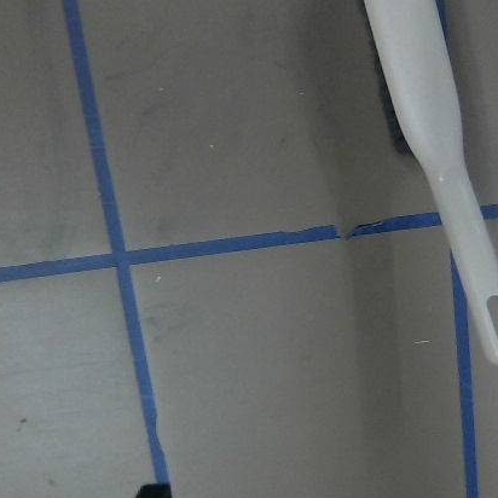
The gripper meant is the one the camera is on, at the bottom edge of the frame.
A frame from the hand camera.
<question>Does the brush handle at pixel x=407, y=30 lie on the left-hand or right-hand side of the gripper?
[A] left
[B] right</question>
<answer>B</answer>
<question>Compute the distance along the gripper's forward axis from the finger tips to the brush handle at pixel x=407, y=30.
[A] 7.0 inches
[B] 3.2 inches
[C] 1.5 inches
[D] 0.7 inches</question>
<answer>A</answer>
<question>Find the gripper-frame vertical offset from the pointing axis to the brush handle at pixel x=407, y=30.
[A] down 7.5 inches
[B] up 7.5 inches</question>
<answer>B</answer>
